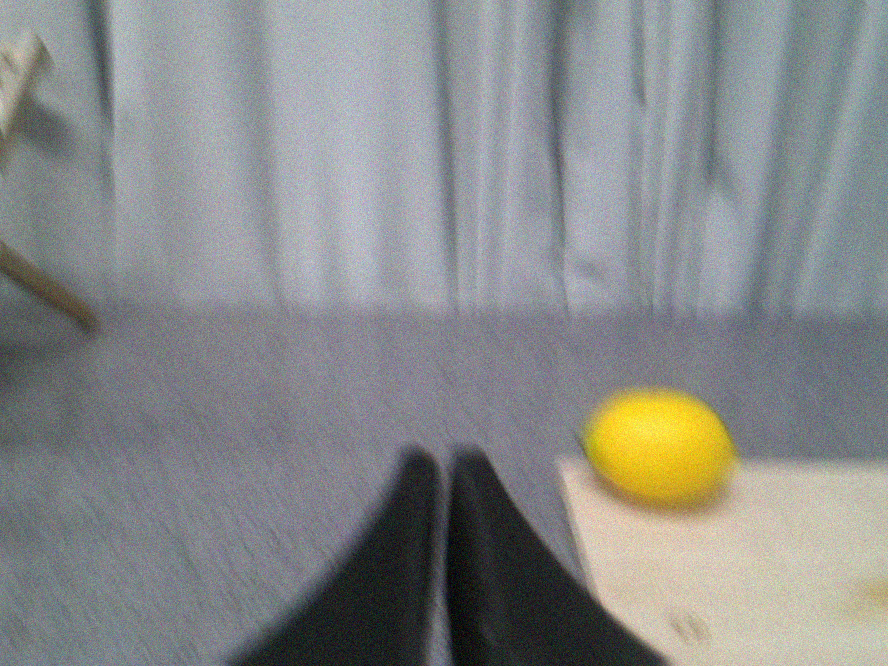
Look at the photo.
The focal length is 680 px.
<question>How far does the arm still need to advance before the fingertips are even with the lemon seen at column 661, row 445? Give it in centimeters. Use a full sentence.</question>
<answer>Along the gripper's pointing direction, the lemon seen at column 661, row 445 lies ahead of the fingertips by 24.5 centimeters.</answer>
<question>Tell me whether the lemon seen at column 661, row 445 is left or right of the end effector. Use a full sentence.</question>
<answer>Horizontally, the lemon seen at column 661, row 445 is offset from the gripper to the right.</answer>
